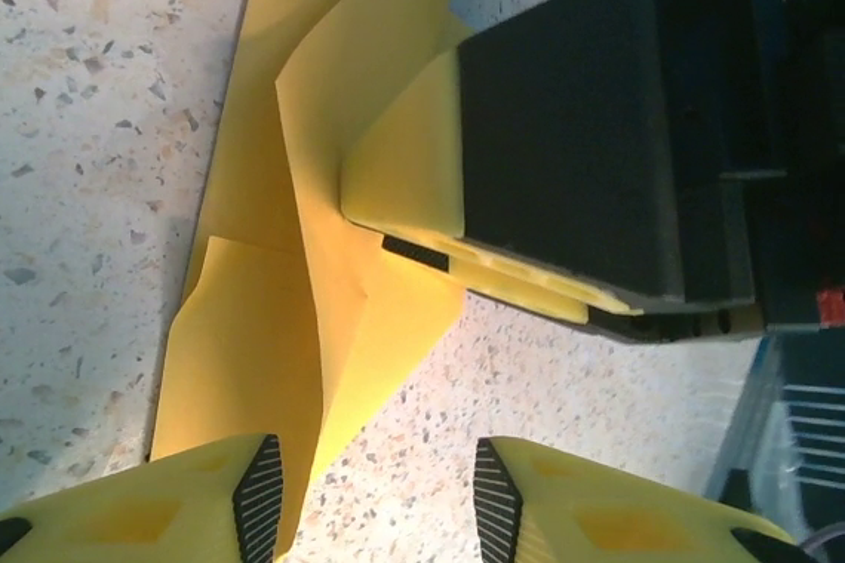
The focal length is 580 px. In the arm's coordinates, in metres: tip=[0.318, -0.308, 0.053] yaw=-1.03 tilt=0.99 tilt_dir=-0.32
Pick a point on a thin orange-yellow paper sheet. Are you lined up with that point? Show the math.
Thin orange-yellow paper sheet: at (303, 325)
Where the gripper would land, going straight down: (230, 427)
Error right in the image ≈ 0.016 m
Error up in the image ≈ 0.022 m
Image right, in the arm's axes = (cos(yaw), sin(yaw)) = (cos(-1.03), sin(-1.03)) = (0.515, -0.857)
Image up, in the arm's axes = (-sin(yaw), cos(yaw)) = (0.857, 0.515)
Move = error right · image right + error up · image up = 0.016 · (0.515, -0.857) + 0.022 · (0.857, 0.515) = (0.027, -0.002) m
New position = tip + move = (0.318, -0.308) + (0.027, -0.002) = (0.345, -0.310) m
Distance to move = √(0.027² + (-0.002)²) = 0.027 m
Lined up (within 0.02 m)? 0.027 ≥ 0.02, so no
